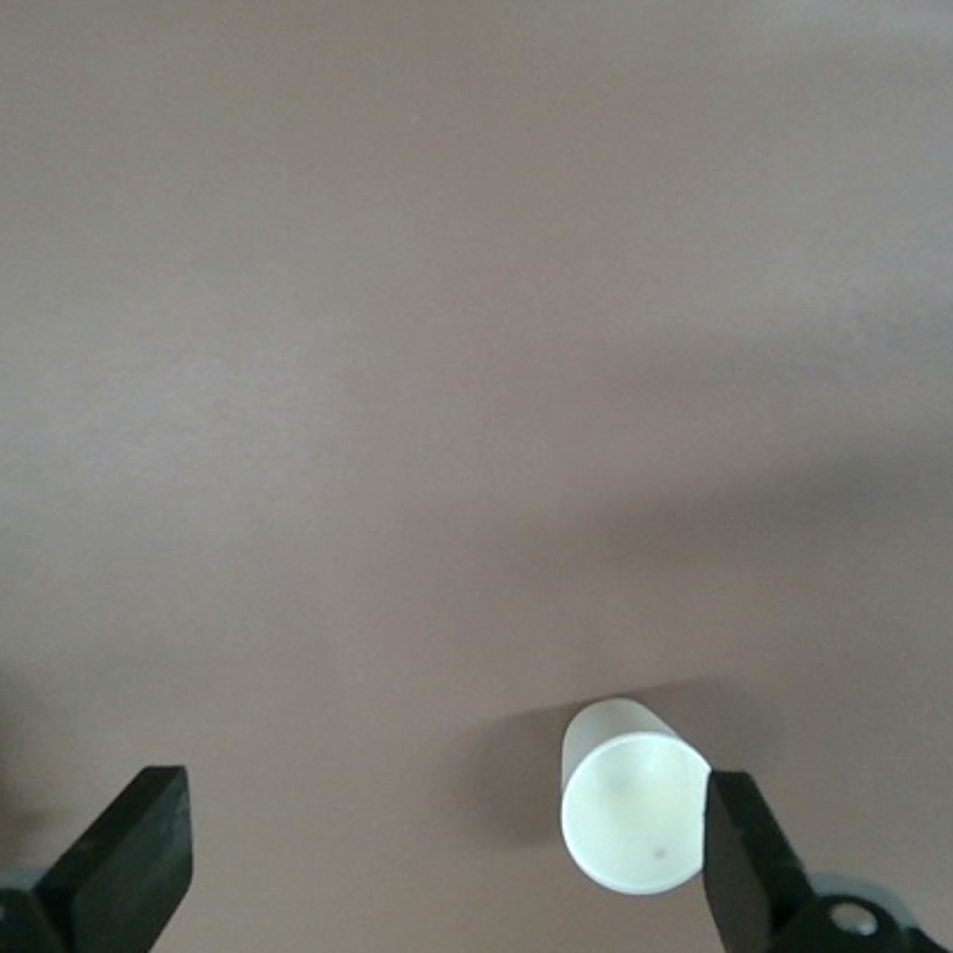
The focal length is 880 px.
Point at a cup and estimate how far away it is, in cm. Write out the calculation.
Pixel: (633, 780)
Edge pixels: (632, 893), (638, 703)
Size in the image = √((638 − 632)² + (893 − 703)²) = 190 px
Physical size ≈ 9.2 cm
Distance from the camera = focal length × physical size / size in the image = 880 × 9.2 / 190 = 42.6 cm
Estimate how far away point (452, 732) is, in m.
0.486
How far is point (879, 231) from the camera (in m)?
0.468
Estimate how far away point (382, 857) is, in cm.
49.1
